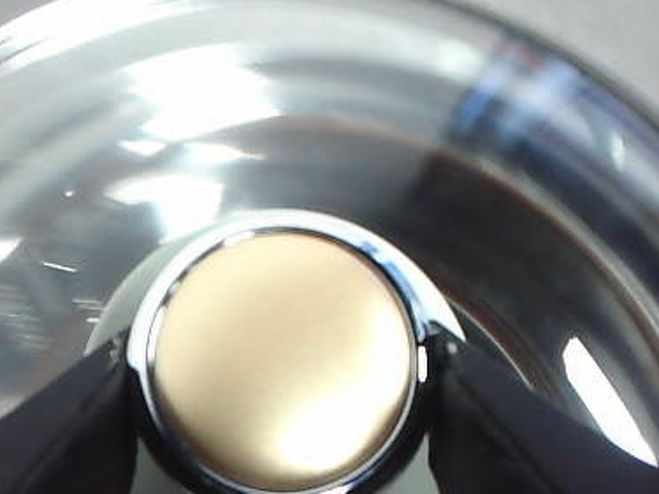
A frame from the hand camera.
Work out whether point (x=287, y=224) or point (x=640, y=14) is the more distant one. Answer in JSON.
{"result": "point (x=640, y=14)"}
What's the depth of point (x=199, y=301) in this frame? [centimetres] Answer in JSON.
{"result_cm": 11.2}
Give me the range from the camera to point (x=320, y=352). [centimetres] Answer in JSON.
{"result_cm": 11.0}
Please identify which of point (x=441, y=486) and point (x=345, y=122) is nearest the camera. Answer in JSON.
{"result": "point (x=441, y=486)"}
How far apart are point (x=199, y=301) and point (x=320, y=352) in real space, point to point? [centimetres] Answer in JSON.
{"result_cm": 1.8}
